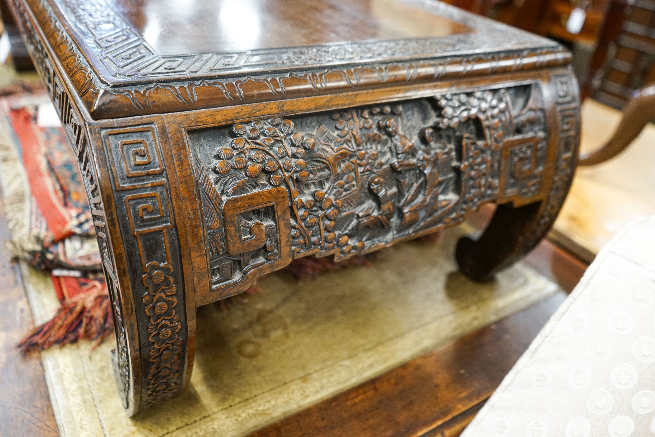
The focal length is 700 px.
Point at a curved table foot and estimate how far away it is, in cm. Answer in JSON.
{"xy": [500, 241], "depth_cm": 85.1}
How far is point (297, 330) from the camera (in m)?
0.786
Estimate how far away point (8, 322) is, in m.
0.735
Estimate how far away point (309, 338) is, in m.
0.777
